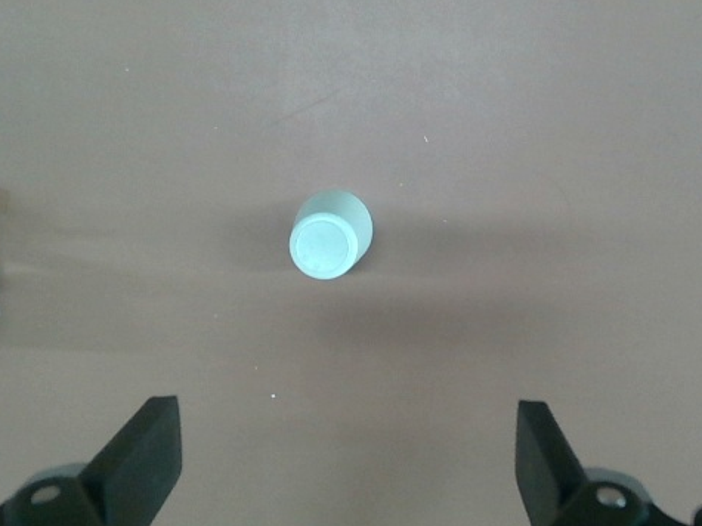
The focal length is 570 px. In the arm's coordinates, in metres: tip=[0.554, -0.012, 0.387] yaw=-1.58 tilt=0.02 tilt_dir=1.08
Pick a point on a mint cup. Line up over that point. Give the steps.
Mint cup: pixel (331, 237)
Spot straight below the gripper: (383, 224)
Offset right in the image ≈ -0.040 m
Offset up in the image ≈ 0.002 m
Image right, in the arm's axes = (cos(yaw), sin(yaw)) = (cos(-1.58), sin(-1.58)) = (-0.009, -1.000)
Image up, in the arm's axes = (-sin(yaw), cos(yaw)) = (1.000, -0.009)
Move = offset right × image right + offset up × image up = -0.040 × (-0.009, -1.000) + 0.002 × (1.000, -0.009) = (0.002, 0.040) m
Target = tip + move = (0.554, -0.012) + (0.002, 0.040) = (0.556, 0.028) m
Length of the move = √(0.002² + 0.040²) = 0.040 m
Lined up before the move (within 0.02 m)? 0.040 ≥ 0.02, so no
